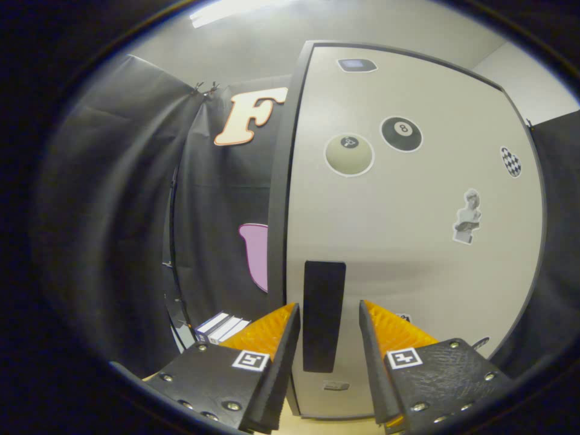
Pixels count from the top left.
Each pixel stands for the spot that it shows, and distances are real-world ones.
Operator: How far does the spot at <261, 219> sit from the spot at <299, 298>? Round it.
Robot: About 17 inches apart.
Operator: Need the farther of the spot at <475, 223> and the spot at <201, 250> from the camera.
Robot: That would be the spot at <201, 250>.
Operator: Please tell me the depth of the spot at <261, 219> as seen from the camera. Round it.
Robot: The depth is 23 inches.
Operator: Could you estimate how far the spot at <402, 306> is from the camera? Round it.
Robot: Its depth is about 6 inches.
